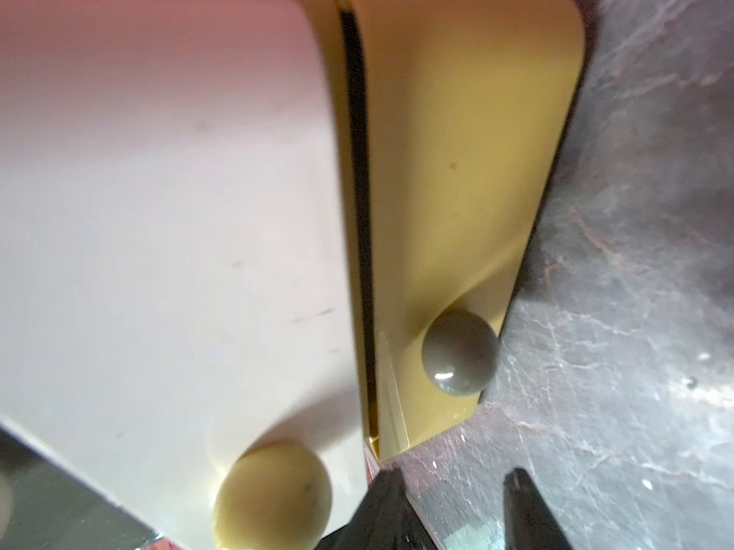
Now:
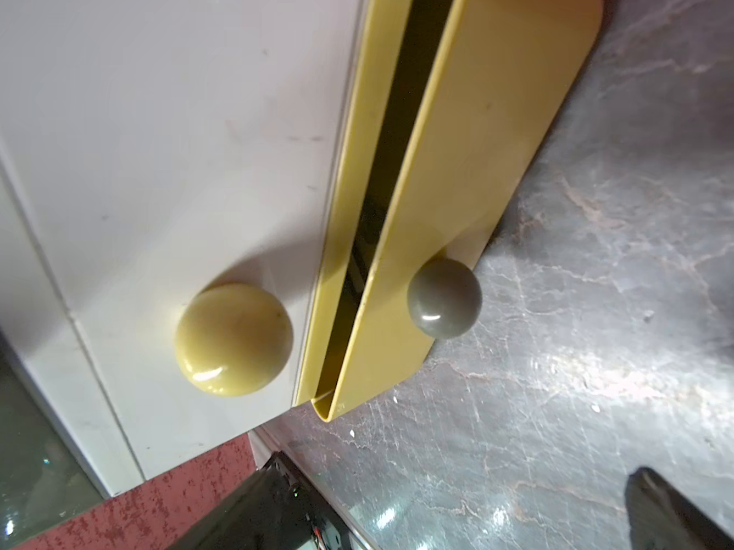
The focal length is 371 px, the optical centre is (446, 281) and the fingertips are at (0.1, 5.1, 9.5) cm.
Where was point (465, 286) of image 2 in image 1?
[477, 341]
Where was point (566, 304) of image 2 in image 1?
[601, 358]
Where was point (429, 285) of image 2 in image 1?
[441, 343]
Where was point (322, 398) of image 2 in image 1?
[378, 437]
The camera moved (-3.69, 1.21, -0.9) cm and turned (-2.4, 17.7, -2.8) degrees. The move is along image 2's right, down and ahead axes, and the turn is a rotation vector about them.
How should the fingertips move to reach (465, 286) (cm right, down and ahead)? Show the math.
In image 1: (477, 341)
Lens distortion: small
Corrected for the turn = (477, 341) rotated by (2.4, -17.7, 2.8) degrees = (358, 325)
Disparity in x = 358 - 465 = -107 px
Pixels from centre = 358 - 446 = -88 px
Depth = (focal length * move right - pixels from centre * move ahead) / disparity = (371 * (-3.69) - (-88) * (-0.9)) / (-107) = (-1368.99 - 79.2) / (-107) = -1448.19 / (-107) = 13.5 cm
Right of the camera = (x - centre x) * depth / focal length = (465 - 446) * 13.5 / 371 = 0.7 cm
Down from the camera = (y - centre y) * depth / focal length = (286 - 281) * 13.5 / 371 = 0.2 cm
Offset = (right, down, depth) - fingertips = (0.7, 0.2, 13.5) - (0.1, 5.1, 9.5) = (0.6, -4.9, 4.0) cm
If I closed now, would that point be between the fingertips? no
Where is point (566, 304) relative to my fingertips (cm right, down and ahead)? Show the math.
In image 1: (601, 358)
Lens distortion: small
Corrected for the turn = (601, 358) rotated by (2.4, -17.7, 2.8) degrees = (474, 341)
Disparity in x = 474 - 566 = -92 px
Pixels from centre = 474 - 446 = 28 px
Depth = (focal length * move right - pixels from centre * move ahead) / disparity = (371 * (-3.69) - 28 * (-0.9)) / (-92) = (-1368.99 - (-25.2)) / (-92) = -1343.79 / (-92) = 14.6 cm
Right of the camera = (x - centre x) * depth / focal length = (566 - 446) * 14.6 / 371 = 4.7 cm
Down from the camera = (y - centre y) * depth / focal length = (304 - 281) * 14.6 / 371 = 0.9 cm
Offset = (right, down, depth) - fingertips = (4.7, 0.9, 14.6) - (0.1, 5.1, 9.5) = (4.6, -4.2, 5.1) cm
If I closed now, would that point be between the fingertips? no
